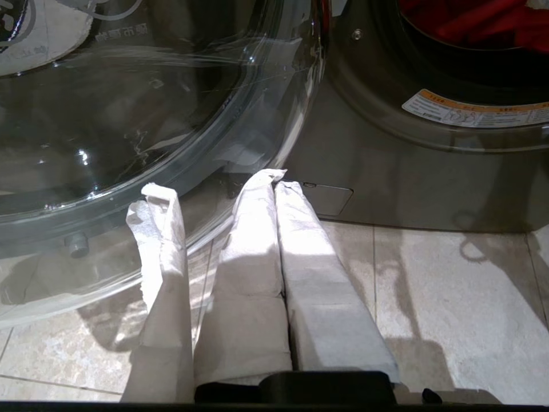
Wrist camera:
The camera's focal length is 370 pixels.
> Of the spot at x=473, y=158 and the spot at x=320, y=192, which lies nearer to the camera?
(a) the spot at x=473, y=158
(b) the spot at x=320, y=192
a
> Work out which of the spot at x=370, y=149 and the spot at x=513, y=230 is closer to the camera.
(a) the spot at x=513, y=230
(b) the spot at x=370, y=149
b
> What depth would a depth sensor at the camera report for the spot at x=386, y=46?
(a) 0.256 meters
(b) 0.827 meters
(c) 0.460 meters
c
